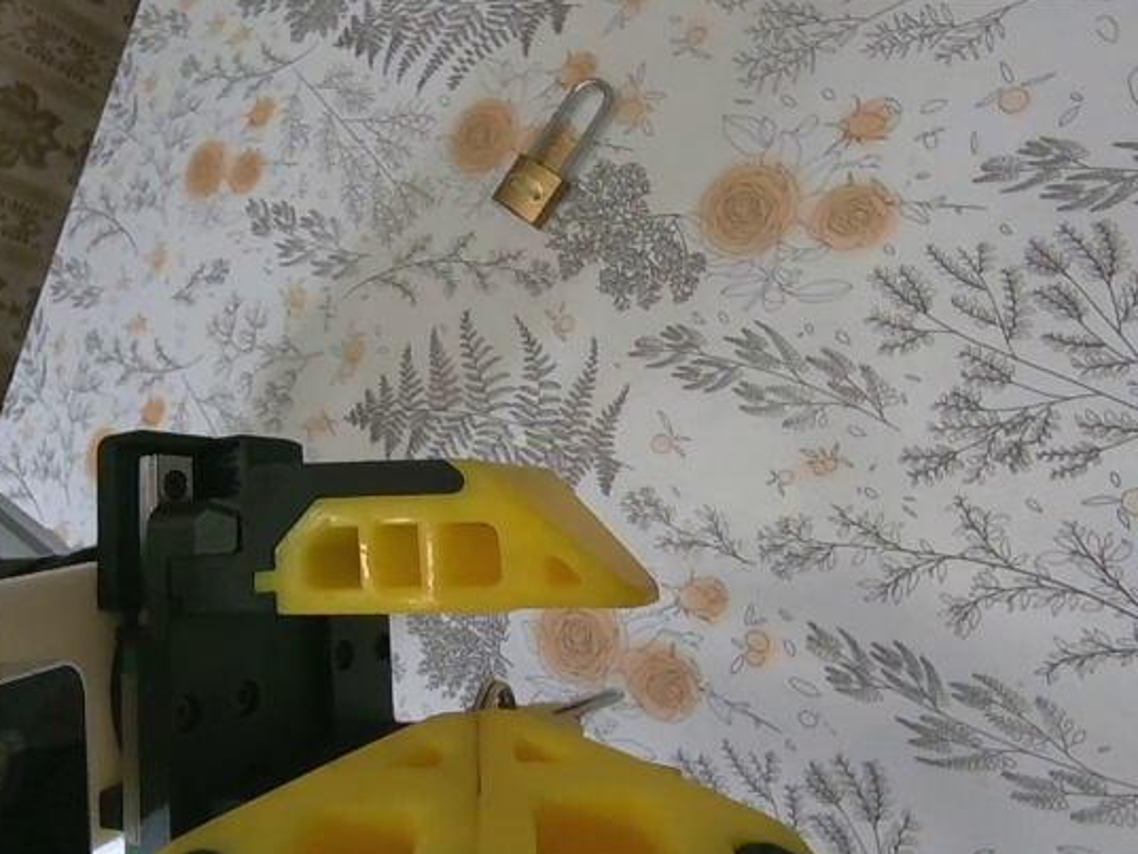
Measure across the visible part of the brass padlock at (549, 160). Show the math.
Real size ~ 7.4 cm
Edge pixels: (516, 212), (600, 82)
Size in pixels = sqrt((600 - 516)**2 + (212 - 82)**2) = 155 px
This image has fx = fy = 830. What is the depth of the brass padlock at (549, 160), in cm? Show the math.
Distance = focal length * real size / size in pixels = 830 * 7.4 / 155 = 39.6 cm
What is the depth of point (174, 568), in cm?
15.2
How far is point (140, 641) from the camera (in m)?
0.157
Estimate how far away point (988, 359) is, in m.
0.290
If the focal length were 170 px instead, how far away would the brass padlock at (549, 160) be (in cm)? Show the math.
Distance = focal length * real size / size in pixels = 170 * 7.4 / 155 = 8.1 cm
